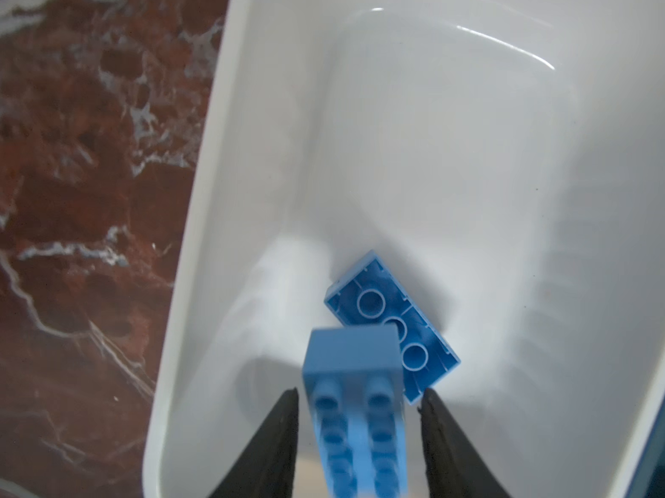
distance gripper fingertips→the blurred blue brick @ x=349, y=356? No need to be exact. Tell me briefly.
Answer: About 2cm straight-line.
